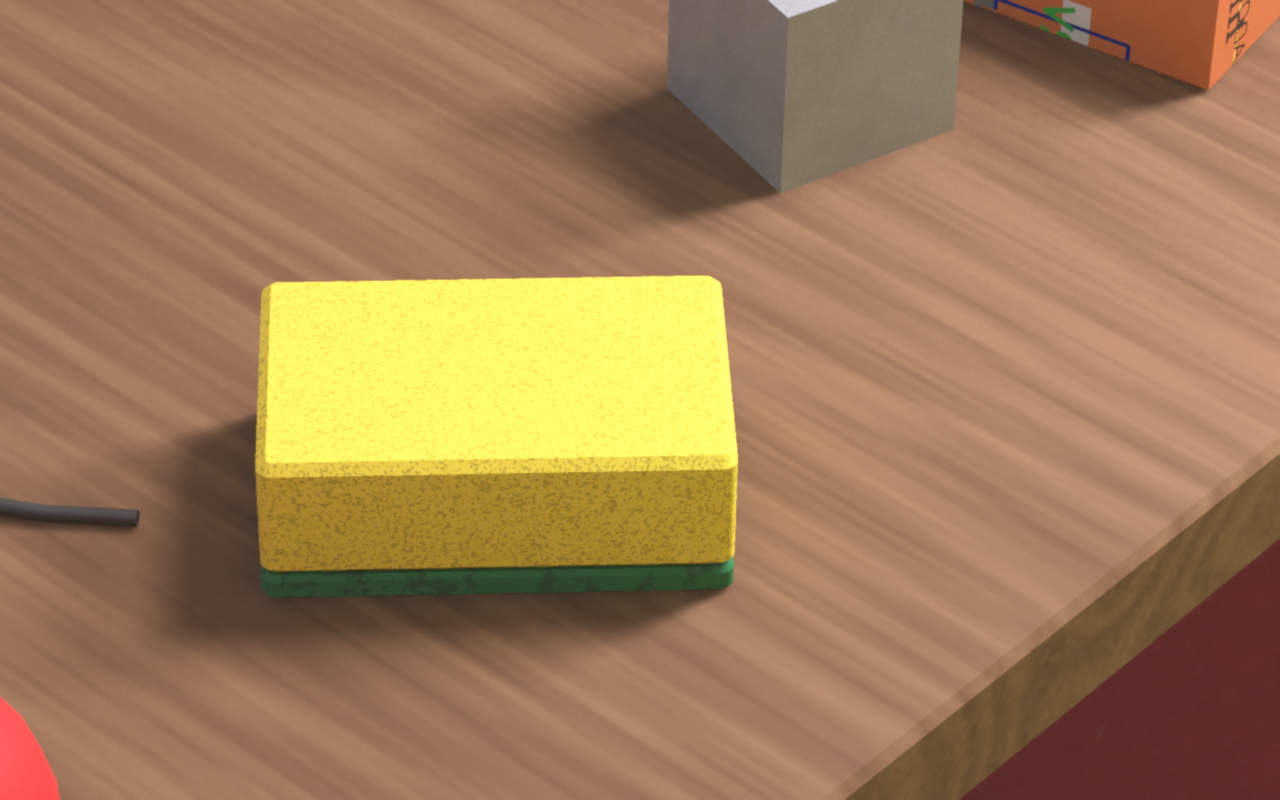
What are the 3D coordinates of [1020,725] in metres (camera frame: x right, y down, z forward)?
(0.075, 0.064, 0.867)

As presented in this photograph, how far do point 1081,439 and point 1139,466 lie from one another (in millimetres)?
14

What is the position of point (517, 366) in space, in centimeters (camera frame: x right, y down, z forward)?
(-2.4, -0.7, 86.5)

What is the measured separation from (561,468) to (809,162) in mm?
148

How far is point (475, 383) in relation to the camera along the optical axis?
2.824ft

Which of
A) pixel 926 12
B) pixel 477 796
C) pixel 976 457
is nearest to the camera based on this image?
pixel 477 796

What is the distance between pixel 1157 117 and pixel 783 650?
7.83 inches

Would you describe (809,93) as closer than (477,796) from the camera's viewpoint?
No

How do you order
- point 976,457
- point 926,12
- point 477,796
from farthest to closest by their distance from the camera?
point 926,12, point 976,457, point 477,796

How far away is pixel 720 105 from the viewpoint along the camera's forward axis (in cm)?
97.7

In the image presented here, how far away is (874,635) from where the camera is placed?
85.6 centimetres

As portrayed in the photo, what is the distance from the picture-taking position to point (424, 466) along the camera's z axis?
84.3 cm

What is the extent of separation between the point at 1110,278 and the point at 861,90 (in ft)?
0.227

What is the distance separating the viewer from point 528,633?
855 millimetres

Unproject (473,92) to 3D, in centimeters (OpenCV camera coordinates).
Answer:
(-3.8, -6.9, 99.5)

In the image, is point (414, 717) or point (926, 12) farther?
point (926, 12)

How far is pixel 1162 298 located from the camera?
0.940 metres

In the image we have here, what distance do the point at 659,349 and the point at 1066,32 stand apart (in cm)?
18.6

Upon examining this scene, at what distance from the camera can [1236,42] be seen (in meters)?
1.003

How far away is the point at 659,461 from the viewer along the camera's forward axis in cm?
84.5

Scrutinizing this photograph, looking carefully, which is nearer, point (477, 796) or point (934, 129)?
point (477, 796)

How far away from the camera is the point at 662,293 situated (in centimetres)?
88.4

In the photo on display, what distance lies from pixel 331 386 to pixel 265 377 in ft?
0.044
